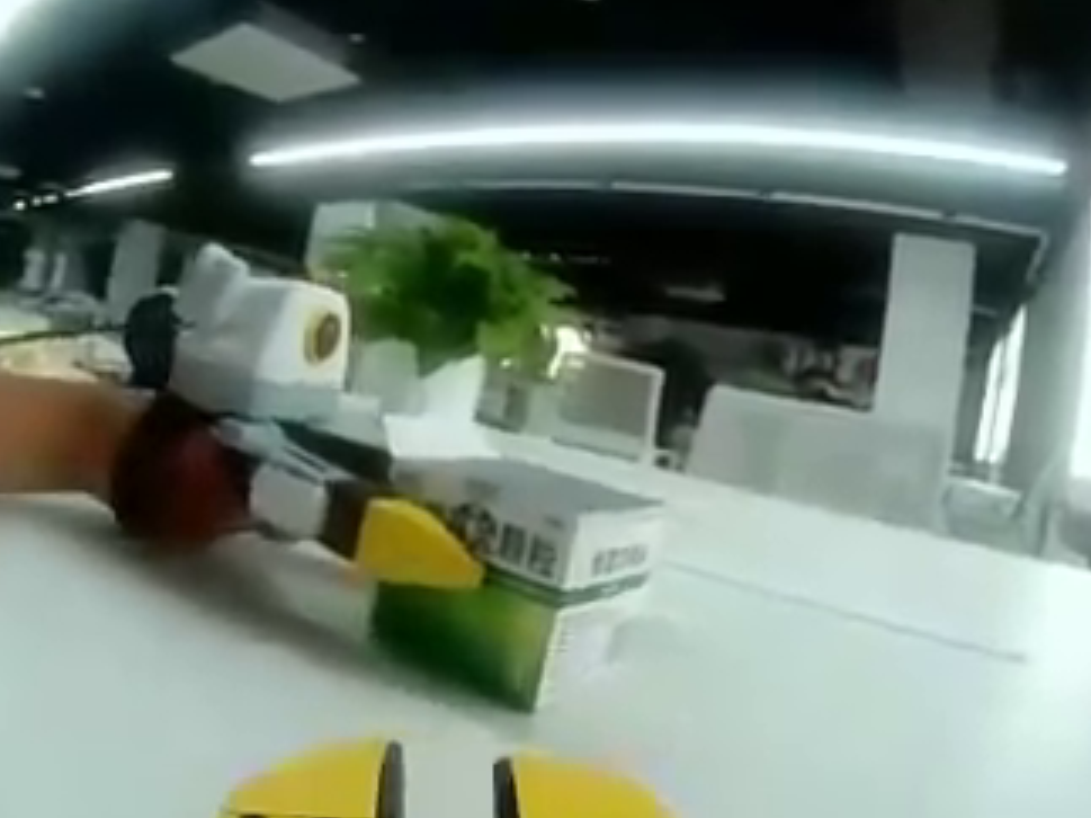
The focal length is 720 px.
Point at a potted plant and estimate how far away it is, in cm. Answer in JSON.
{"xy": [440, 292], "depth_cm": 92.3}
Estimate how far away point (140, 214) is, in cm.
498.9
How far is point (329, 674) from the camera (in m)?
0.241
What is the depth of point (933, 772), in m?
0.204
